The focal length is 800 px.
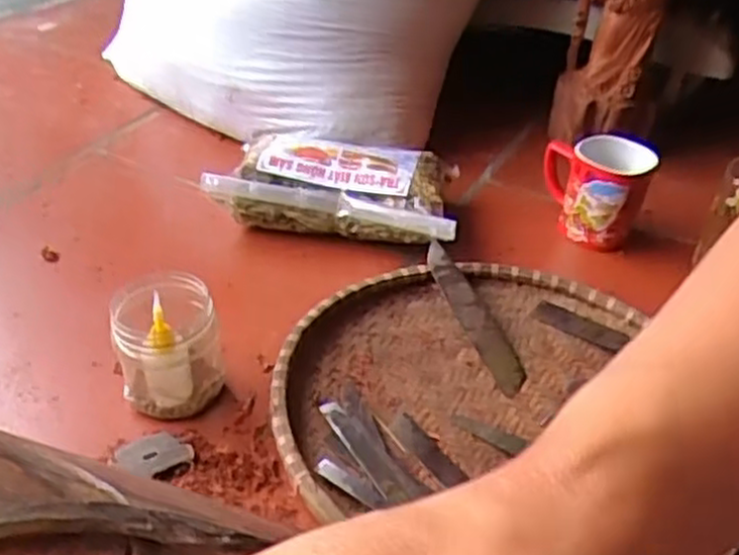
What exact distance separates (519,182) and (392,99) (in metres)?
0.175

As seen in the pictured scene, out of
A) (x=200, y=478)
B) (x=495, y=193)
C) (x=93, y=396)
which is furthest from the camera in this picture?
(x=495, y=193)

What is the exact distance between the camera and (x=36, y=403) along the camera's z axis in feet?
1.936

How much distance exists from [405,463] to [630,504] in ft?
1.338

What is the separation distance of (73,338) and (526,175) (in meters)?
0.531

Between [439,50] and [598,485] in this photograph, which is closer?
[598,485]

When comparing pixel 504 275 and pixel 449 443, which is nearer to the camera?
pixel 449 443

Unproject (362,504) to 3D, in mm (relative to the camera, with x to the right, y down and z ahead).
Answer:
(-4, 146, 513)

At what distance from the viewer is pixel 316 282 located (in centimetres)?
74.8

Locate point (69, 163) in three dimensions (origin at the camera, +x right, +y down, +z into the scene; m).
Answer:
(-0.338, -0.128, 0.896)

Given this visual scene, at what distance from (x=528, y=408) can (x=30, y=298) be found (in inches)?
16.82

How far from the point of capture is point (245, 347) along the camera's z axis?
65.4 centimetres

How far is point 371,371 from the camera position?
2.076 feet

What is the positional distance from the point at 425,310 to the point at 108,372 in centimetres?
26.7

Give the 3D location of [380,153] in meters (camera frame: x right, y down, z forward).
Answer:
(0.010, -0.121, 0.788)

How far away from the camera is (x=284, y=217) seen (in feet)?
2.516

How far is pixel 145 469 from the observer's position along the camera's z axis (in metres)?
0.536

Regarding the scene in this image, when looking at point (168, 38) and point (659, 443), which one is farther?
point (168, 38)

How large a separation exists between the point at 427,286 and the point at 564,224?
180 mm

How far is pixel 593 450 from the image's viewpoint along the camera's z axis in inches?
6.37

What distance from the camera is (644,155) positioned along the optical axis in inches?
30.08

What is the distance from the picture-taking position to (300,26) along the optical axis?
0.851 metres

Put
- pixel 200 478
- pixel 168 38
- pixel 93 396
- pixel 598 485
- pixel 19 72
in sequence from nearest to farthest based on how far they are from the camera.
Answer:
pixel 598 485
pixel 200 478
pixel 93 396
pixel 168 38
pixel 19 72
